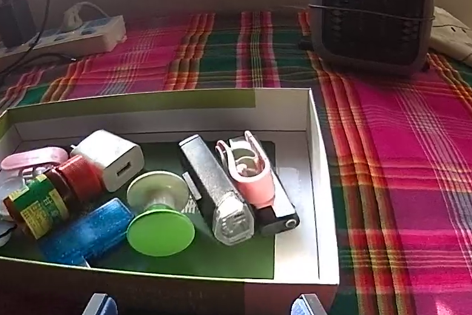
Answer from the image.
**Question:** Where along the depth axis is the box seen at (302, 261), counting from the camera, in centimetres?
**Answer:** It's roughly 18.1cm from the lens.

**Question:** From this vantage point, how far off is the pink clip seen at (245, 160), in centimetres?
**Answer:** Maybe 20.4cm.

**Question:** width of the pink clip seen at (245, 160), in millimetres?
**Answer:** I'd put it at 22mm.

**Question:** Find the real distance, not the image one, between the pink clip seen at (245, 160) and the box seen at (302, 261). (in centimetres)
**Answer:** I get 6.4cm.

